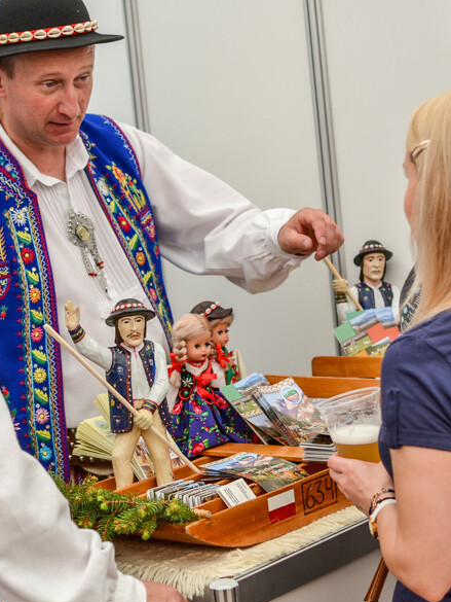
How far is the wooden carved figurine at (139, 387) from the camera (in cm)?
206.2
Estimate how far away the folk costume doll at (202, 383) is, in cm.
232.2
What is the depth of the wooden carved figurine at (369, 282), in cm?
394.9
